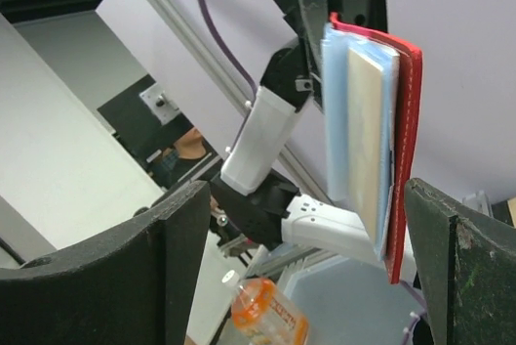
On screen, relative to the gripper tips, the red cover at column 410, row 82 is higher.
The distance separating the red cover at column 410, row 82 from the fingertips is 0.061 metres.
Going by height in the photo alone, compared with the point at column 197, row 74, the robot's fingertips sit lower.
